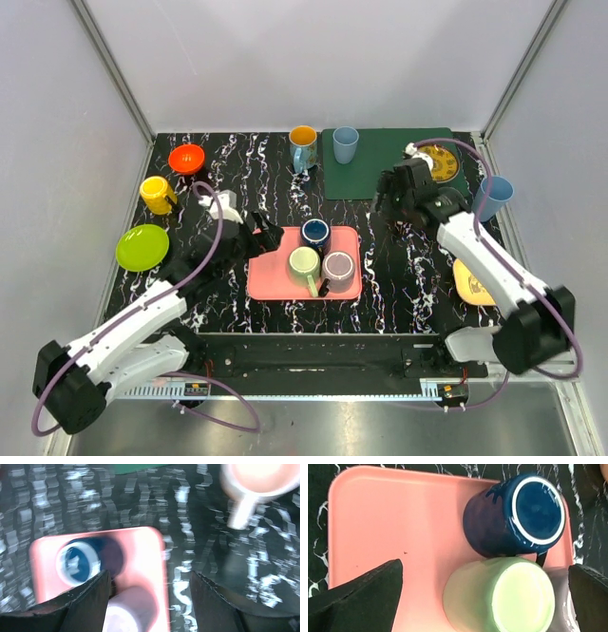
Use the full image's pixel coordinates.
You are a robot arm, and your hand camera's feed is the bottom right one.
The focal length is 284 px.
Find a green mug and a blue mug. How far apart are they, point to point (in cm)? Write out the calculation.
Green mug: at (504, 603), depth ≈ 24.3 cm
Blue mug: at (515, 516), depth ≈ 27.0 cm
Difference across the image ≈ 7.7 cm
Depth difference = 27.0 - 24.3 = 2.7 cm
Distance = √(difference across the image² + depth difference²) = √(7.7² + 2.7²) = 8.2 cm
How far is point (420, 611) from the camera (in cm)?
29.2
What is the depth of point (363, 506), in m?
0.278
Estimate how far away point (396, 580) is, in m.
0.137
